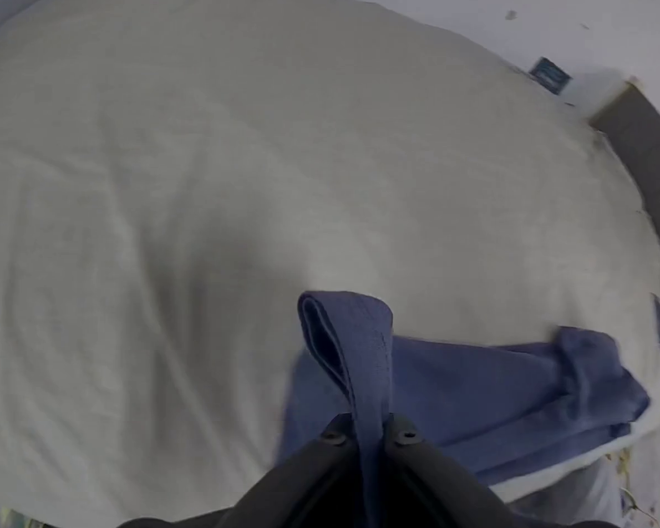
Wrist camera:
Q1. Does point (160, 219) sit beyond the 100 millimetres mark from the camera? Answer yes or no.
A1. yes

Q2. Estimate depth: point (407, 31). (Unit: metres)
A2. The camera is 0.679 metres from point (407, 31).

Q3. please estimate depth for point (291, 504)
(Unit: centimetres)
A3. Estimated at 5.7 centimetres.

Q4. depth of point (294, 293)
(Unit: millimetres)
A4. That's 271 millimetres.

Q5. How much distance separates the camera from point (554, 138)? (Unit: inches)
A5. It's 25.8 inches away.

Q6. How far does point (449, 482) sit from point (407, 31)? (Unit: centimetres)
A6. Estimated: 93.3 centimetres.

